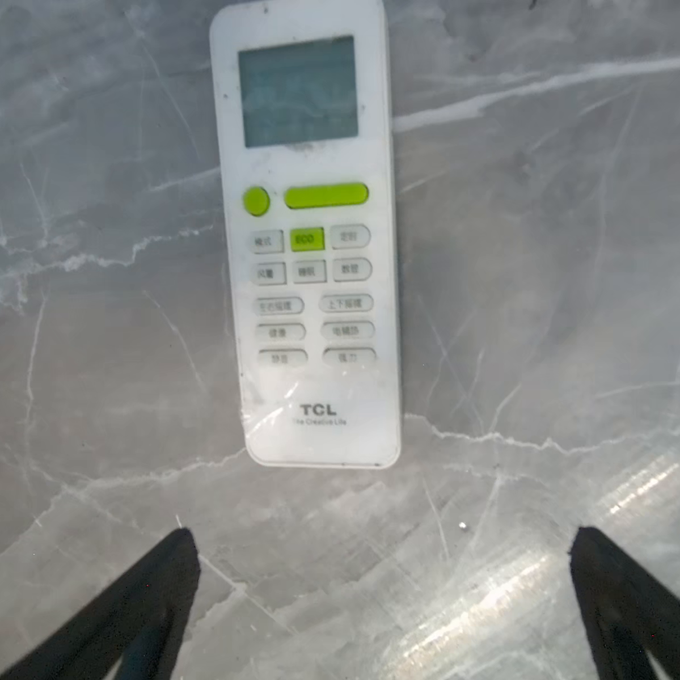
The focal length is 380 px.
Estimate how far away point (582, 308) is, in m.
0.13
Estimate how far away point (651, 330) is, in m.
0.13
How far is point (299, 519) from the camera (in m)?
0.15
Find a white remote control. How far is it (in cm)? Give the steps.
Location: (299, 55)
Opposite edges: (227, 238), (394, 230)
Apparent size = √((394 − 227)² + (238 − 230)²) = 167 px
Real size ≈ 5.6 cm
Depth = focal length × real size / apparent size = 380 × 5.6 / 167 = 12.7 cm
